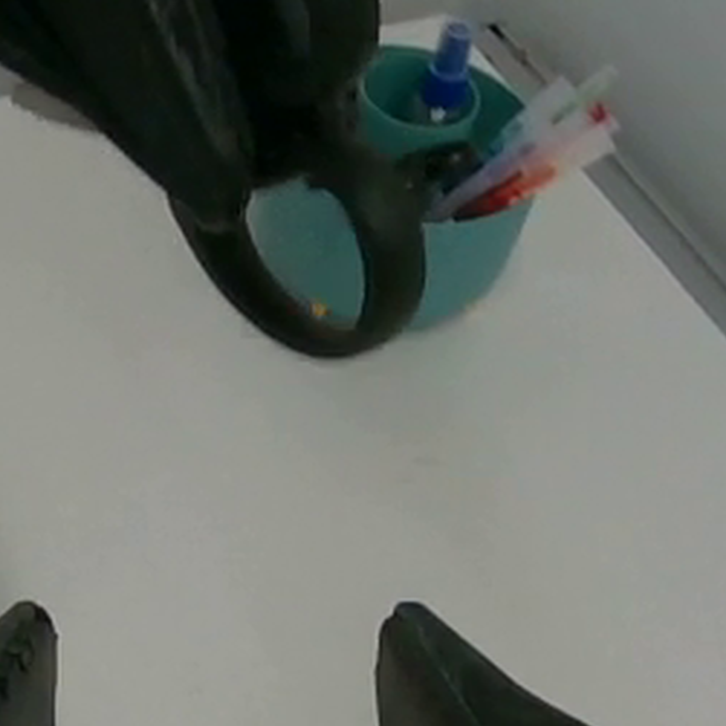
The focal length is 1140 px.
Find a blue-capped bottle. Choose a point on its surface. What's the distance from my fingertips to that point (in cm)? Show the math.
Where the fingertips would meet: pixel (215, 640), depth ≈ 14.9 cm
Blue-capped bottle: pixel (443, 94), depth ≈ 56.6 cm
Ahead = object depth − fingertip depth = 56.6 − 14.9 = 41.7 cm
Right of the fingertips ≈ 10.8 cm
Down from the fingertips ≈ -20.7 cm
Distance = √(ahead² + right² + down²) = √(41.7² + 10.8² + (-20.7)²) = 47.8 cm
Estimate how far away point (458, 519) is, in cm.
57.0
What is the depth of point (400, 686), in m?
0.13
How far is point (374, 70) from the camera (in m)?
0.59
